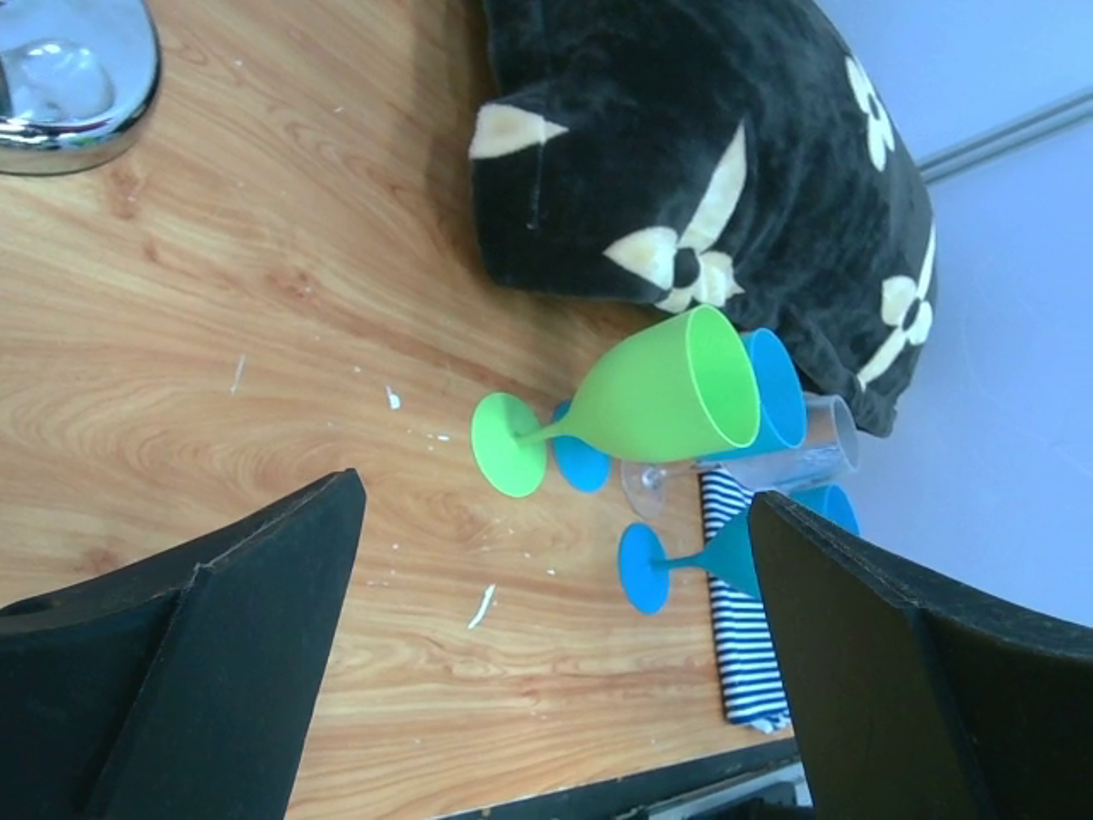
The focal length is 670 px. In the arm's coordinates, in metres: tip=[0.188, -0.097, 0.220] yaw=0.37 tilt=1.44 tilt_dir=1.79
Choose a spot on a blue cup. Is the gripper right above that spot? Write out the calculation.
Blue cup: pixel (772, 371)
Going straight down, the gripper lands at: (156, 612)
Gap right in the picture ≈ 0.287 m
Gap up in the picture ≈ 0.198 m
Picture right, in the arm's axes = (cos(yaw), sin(yaw)) = (cos(0.37), sin(0.37)) = (0.932, 0.362)
Picture up, in the arm's axes = (-sin(yaw), cos(yaw)) = (-0.362, 0.932)
Move = gap right × picture right + gap up × picture up = 0.287 × (0.932, 0.362) + 0.198 × (-0.362, 0.932) = (0.196, 0.288) m
New position = tip + move = (0.188, -0.097) + (0.196, 0.288) = (0.384, 0.191) m
Length of the move = √(0.196² + 0.288²) = 0.348 m
Lined up (within 0.02 m)? 0.348 ≥ 0.02, so no
